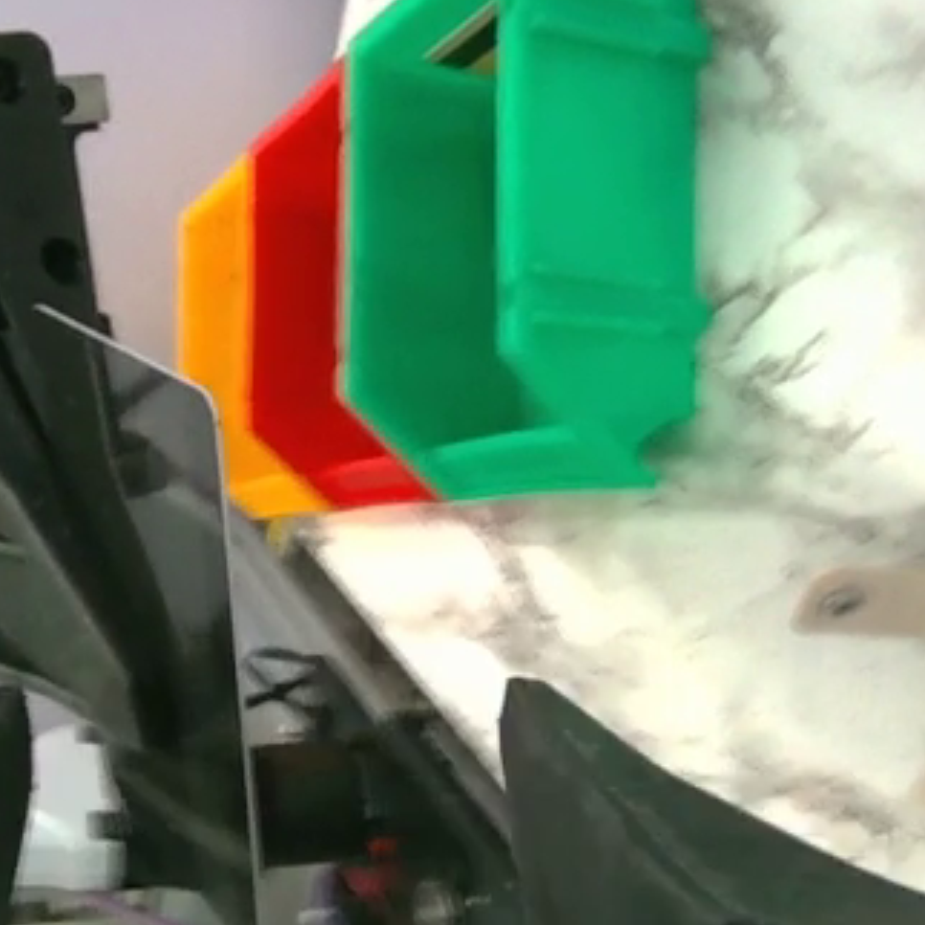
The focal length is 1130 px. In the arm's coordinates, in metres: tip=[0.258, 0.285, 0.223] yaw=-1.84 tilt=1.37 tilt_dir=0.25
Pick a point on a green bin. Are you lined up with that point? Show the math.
Green bin: at (524, 314)
Where the gripper would land if lowered vertically: right of the image
Gap right in the image: about -0.130 m
Gap up in the image: about 0.114 m
Image right, in the arm's axes = (cos(yaw), sin(yaw)) = (cos(-1.84), sin(-1.84)) = (-0.266, -0.964)
Image up, in the arm's axes = (-sin(yaw), cos(yaw)) = (0.964, -0.266)
Move = gap right * image right + gap up * image up = -0.130 * (-0.266, -0.964) + 0.114 * (0.964, -0.266) = (0.144, 0.095) m
Target = tip + move = (0.258, 0.285) + (0.144, 0.095) = (0.402, 0.380) m
Length of the move = sqrt(0.144^2 + 0.095^2) = 0.173 m
Lined up (within 0.02 m)? 0.173 >= 0.02, so no
